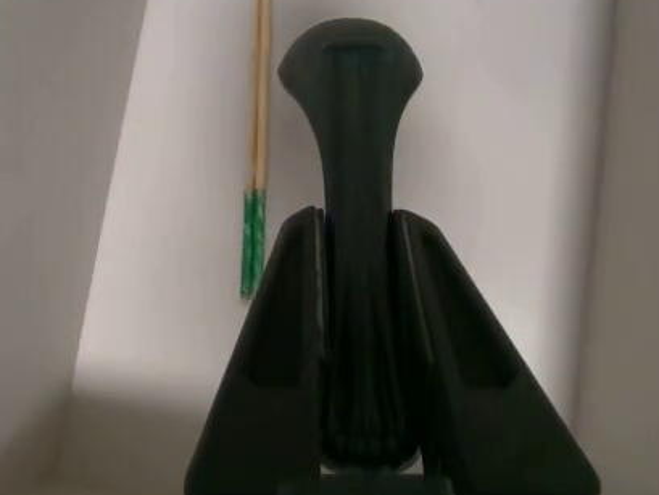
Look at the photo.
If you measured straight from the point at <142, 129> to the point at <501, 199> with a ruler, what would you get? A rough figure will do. Just about 26cm.
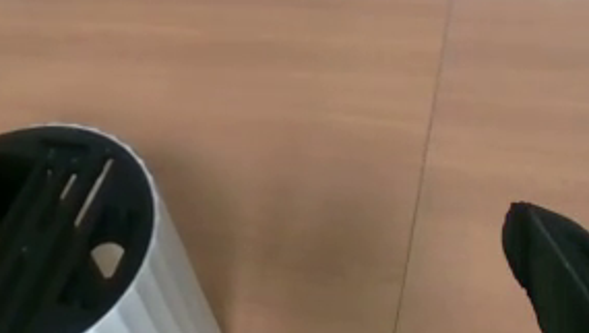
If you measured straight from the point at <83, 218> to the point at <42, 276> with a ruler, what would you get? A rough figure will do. Just about 4cm.
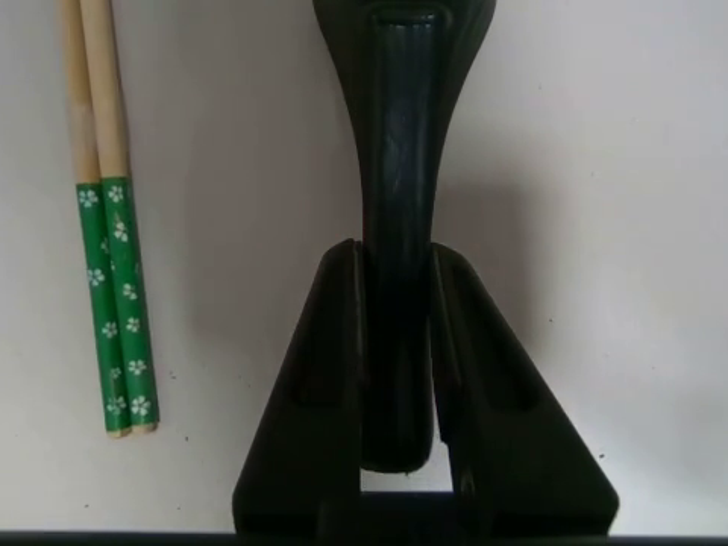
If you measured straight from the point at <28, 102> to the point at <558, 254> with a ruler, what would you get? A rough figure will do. Just about 18cm.
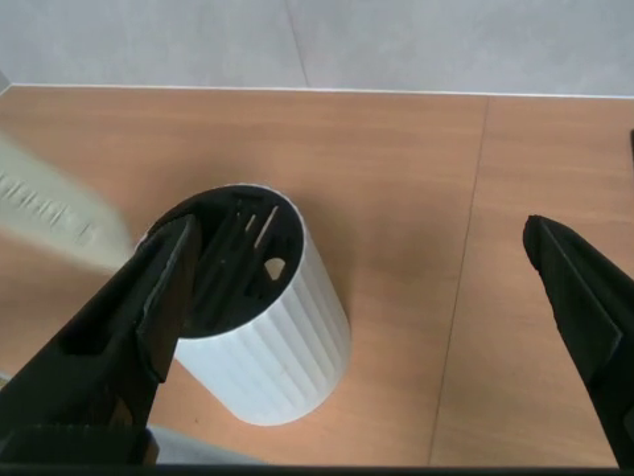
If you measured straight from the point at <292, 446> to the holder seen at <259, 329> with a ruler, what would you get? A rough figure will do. Just about 19cm.
